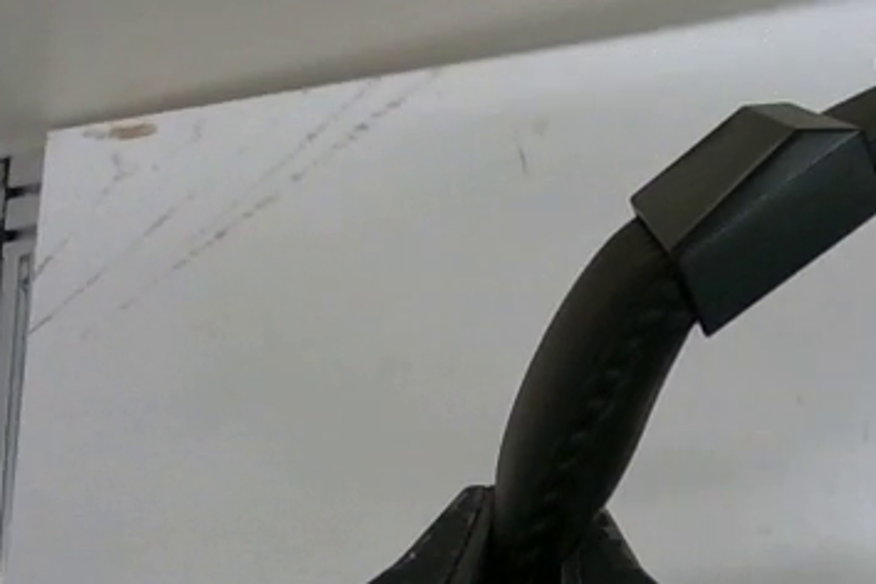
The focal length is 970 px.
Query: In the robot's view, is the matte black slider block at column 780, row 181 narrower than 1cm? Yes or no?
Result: No
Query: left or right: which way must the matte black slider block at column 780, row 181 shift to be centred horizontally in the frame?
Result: Left
